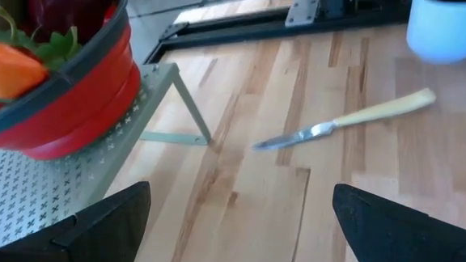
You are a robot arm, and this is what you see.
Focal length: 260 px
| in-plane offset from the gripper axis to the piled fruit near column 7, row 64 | left by 12.9 cm, up by 5.0 cm |
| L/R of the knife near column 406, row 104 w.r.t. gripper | right |
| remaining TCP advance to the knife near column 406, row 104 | 20.8 cm |
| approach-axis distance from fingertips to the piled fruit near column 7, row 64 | 5.6 cm |
